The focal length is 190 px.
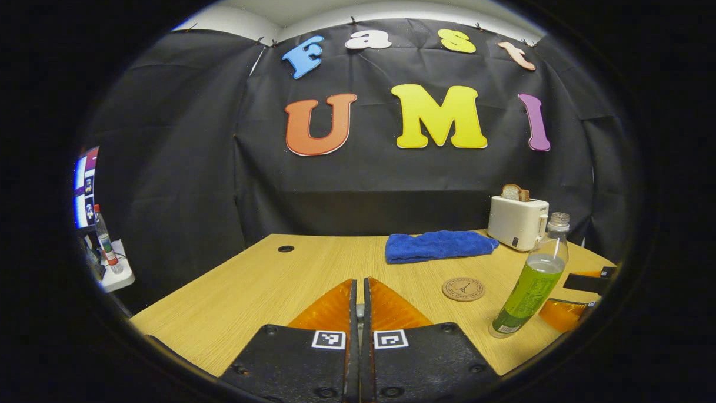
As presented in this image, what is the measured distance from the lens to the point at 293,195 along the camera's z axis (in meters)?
0.704

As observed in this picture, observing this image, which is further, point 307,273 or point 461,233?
point 461,233

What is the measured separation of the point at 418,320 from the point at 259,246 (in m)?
0.618

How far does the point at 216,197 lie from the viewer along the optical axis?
2.139 ft

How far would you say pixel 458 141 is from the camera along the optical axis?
1.888ft

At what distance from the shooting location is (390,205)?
2.104ft

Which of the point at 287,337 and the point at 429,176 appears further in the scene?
the point at 429,176

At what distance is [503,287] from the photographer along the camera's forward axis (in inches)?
10.16

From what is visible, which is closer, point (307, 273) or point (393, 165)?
point (307, 273)

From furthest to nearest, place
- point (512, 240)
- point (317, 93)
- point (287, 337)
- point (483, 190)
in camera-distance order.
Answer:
point (317, 93), point (483, 190), point (512, 240), point (287, 337)

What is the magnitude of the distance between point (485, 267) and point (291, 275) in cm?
45.8

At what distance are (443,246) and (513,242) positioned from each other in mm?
227

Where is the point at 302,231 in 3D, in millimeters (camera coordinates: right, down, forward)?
(-225, 137, 732)

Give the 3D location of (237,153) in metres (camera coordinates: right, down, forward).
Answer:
(-0.562, -0.256, 0.727)

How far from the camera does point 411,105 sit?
1.999ft

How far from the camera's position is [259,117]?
0.718 meters

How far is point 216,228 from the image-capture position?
641mm

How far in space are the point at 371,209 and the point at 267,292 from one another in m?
0.454

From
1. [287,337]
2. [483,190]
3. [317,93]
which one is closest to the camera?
[287,337]

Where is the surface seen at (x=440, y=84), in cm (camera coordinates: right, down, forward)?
(33.6, -54.2, 57.3)

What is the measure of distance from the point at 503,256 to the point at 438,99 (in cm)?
65.6

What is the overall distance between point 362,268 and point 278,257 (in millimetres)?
247

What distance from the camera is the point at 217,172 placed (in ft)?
2.158
